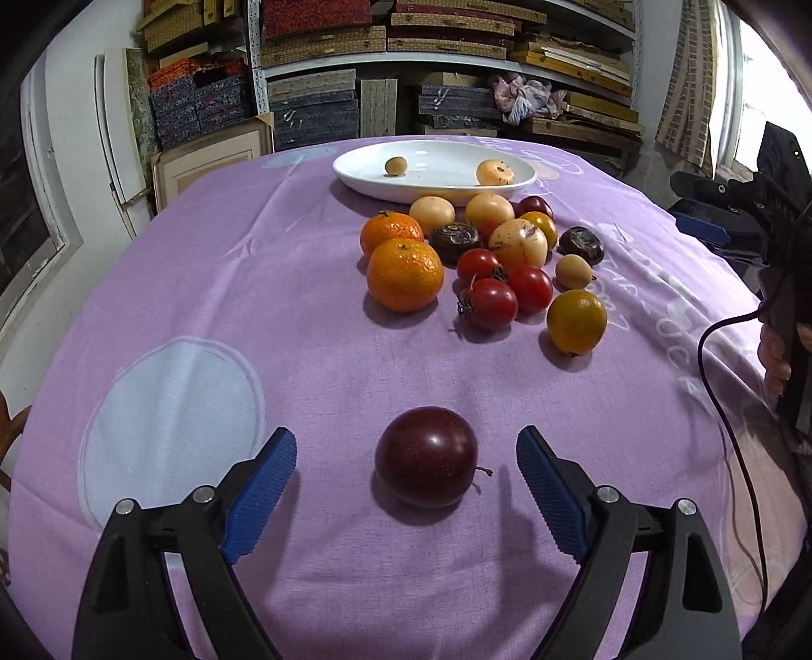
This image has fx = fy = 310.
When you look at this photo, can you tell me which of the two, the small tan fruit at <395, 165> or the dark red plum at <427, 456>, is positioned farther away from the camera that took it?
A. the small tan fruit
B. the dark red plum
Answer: A
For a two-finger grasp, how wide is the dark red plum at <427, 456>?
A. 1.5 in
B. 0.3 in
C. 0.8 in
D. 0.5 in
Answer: A
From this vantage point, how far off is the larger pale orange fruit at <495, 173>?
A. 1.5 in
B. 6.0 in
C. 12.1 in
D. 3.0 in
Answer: C
